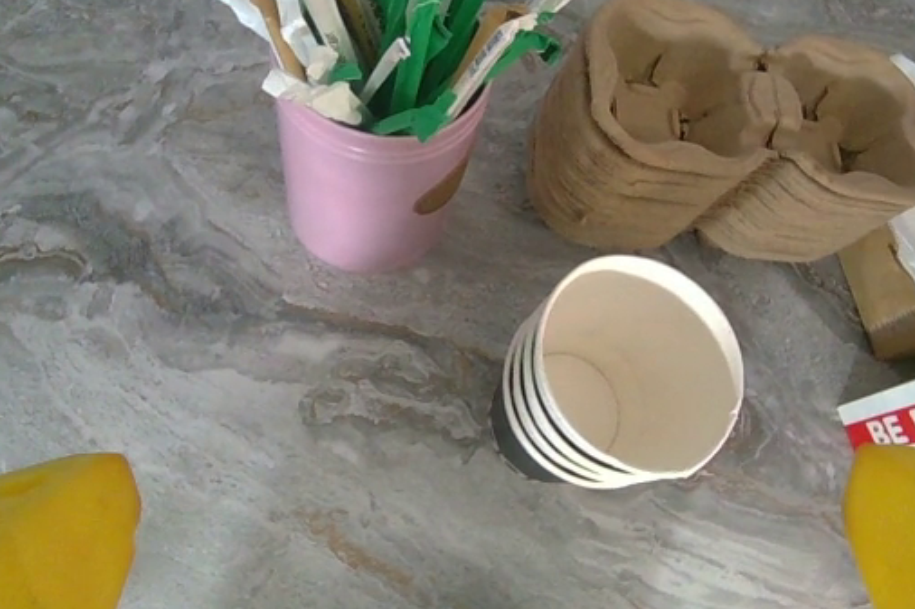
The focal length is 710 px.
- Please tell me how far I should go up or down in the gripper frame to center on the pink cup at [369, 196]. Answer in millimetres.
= 70 down
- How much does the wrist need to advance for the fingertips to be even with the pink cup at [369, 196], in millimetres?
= 258
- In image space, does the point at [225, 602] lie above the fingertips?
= no
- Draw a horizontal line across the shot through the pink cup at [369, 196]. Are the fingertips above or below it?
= below
